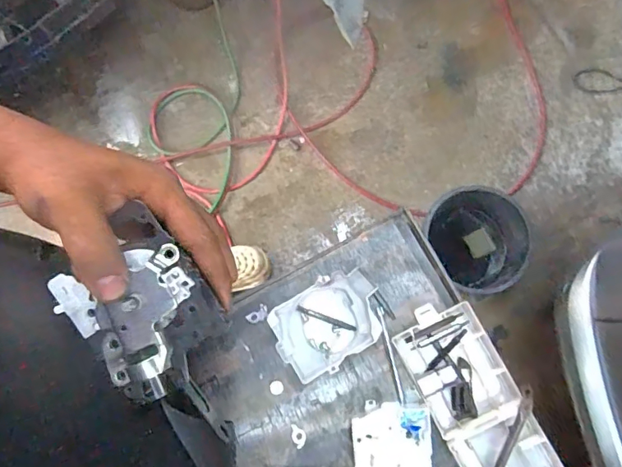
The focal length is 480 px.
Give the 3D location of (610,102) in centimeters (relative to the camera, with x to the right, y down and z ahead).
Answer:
(89.1, -39.0, 148.6)

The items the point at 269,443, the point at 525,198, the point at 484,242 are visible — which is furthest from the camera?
the point at 525,198

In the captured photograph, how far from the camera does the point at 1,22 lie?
41.44 inches

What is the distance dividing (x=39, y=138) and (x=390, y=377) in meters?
0.387

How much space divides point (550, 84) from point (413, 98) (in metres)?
0.423

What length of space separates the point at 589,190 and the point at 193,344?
133.2 cm

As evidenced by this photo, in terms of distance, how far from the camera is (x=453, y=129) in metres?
1.463

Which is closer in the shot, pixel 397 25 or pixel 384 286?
pixel 384 286

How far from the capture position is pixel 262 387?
49.4cm

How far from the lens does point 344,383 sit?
19.60 inches

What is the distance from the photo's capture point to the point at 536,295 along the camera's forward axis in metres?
1.349

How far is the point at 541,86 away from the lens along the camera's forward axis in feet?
4.891

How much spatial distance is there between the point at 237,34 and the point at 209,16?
3.86 inches

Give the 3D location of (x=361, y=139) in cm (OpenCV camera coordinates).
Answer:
(15.0, -28.0, 144.8)

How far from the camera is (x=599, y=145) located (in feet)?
4.772

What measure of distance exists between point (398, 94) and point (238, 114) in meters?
0.482

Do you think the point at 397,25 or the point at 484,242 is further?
the point at 397,25

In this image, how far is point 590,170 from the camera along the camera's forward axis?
1.439 m

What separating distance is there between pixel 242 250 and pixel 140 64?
2.176 ft

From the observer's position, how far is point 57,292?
28.2cm

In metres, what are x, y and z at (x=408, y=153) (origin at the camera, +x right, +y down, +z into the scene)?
(0.292, -0.240, 1.469)

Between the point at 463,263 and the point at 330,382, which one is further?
the point at 463,263

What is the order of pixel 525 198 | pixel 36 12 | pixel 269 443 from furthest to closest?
pixel 525 198
pixel 36 12
pixel 269 443
